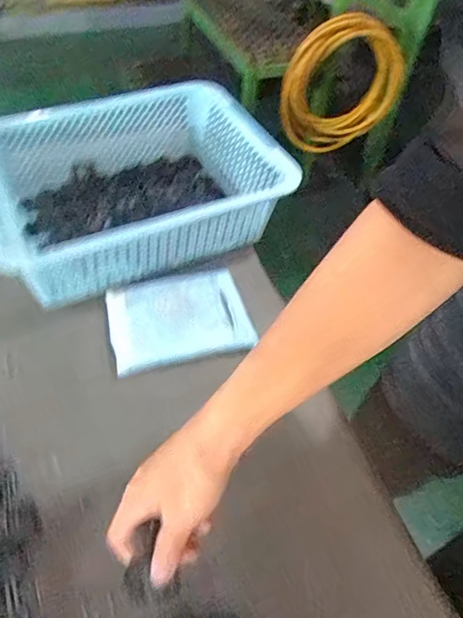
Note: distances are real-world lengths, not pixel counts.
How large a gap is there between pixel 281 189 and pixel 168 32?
2.291m

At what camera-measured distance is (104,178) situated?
2.378 ft

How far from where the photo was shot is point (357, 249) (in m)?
0.313

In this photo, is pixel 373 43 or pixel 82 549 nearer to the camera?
pixel 82 549

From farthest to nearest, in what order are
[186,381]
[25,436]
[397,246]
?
[186,381] > [25,436] > [397,246]

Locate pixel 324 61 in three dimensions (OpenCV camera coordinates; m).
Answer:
(0.272, -0.731, 1.354)

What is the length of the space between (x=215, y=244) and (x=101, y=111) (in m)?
0.283

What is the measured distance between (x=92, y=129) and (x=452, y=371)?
584 millimetres

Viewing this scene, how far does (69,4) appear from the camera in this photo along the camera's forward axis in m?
2.330

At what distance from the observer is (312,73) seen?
1360 mm

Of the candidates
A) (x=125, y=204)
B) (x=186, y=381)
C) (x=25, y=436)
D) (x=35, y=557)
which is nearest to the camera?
(x=35, y=557)

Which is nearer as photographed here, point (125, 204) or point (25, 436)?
point (25, 436)

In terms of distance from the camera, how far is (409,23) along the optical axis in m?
1.411

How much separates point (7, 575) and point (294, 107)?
1.409 m

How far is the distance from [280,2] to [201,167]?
212.9 cm

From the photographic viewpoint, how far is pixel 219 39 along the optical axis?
2.475 m

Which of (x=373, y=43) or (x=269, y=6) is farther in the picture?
(x=269, y=6)

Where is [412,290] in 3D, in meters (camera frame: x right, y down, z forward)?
(0.116, -0.013, 0.315)

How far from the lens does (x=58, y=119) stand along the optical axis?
0.655m

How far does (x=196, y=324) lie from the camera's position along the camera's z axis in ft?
1.807

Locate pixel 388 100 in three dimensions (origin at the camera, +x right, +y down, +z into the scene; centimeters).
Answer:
(50.1, -67.7, 151.1)

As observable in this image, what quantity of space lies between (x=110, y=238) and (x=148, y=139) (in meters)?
0.311

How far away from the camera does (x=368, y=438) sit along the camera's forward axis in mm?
516
